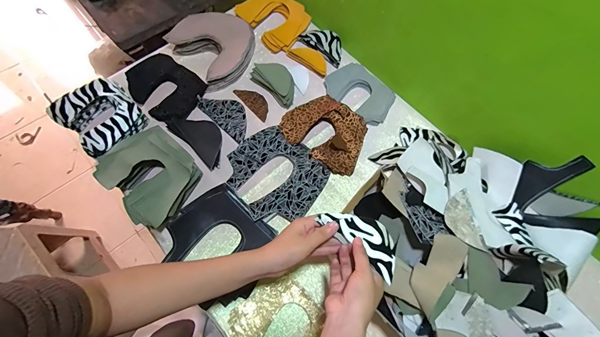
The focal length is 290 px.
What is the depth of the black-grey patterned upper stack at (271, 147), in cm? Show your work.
Edge pixels: (242, 141), (307, 211)
Actual span ≈ 19.1 cm
Span in the image = √((307 − 242)² + (211 − 141)²) = 96 px
Depth = focal length × actual span / span in the image = 290 × 19.1 / 96 = 57.7 cm
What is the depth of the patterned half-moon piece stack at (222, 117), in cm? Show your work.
Edge pixels: (200, 98), (244, 137)
Actual span ≈ 13.4 cm
Span in the image = √((244 − 200)² + (137 − 98)²) = 59 px
Depth = focal length × actual span / span in the image = 290 × 13.4 / 59 = 65.9 cm
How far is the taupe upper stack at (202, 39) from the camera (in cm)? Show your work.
Edge pixels: (188, 15), (240, 77)
Actual span ≈ 19.1 cm
Span in the image = √((240 − 188)² + (77 − 15)²) = 81 px
Depth = focal length × actual span / span in the image = 290 × 19.1 / 81 = 68.4 cm
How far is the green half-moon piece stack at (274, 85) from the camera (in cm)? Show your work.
Edge pixels: (254, 64), (293, 98)
Actual span ≈ 11.8 cm
Span in the image = √((293 − 254)² + (98 − 64)²) = 52 px
Depth = focal length × actual span / span in the image = 290 × 11.8 / 52 = 65.8 cm
